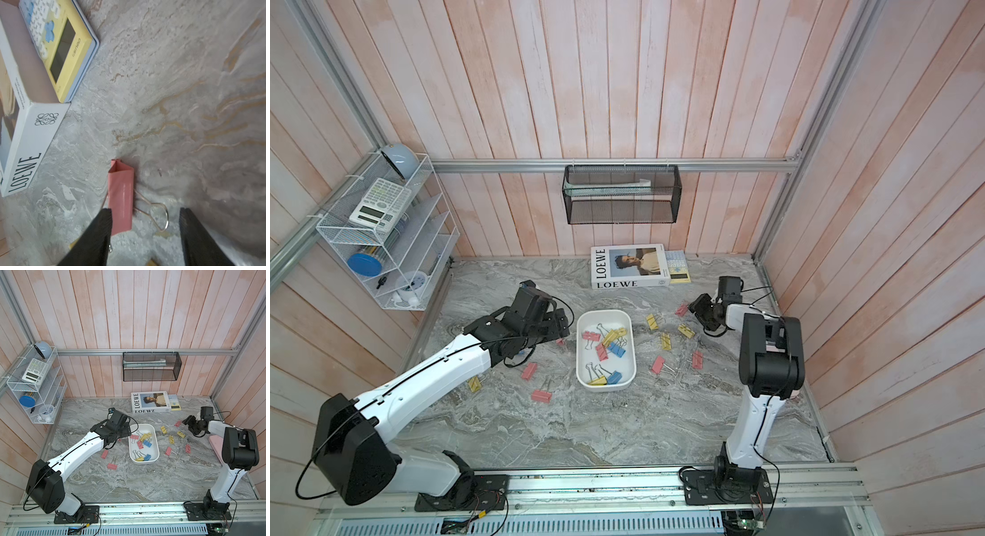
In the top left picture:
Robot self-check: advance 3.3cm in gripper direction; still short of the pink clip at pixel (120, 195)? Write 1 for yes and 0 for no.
0
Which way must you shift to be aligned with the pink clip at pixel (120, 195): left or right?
left
